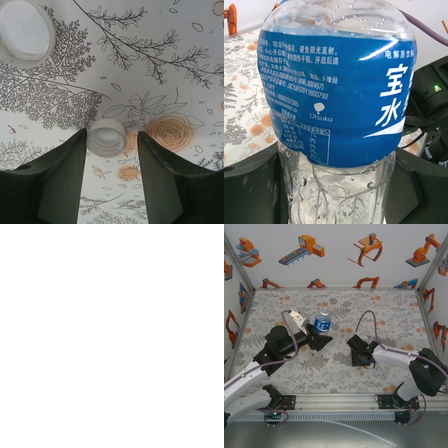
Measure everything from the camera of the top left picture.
1. Guess how far the bottle cap near (106, 136) is from the lens.
Approx. 14.5 centimeters
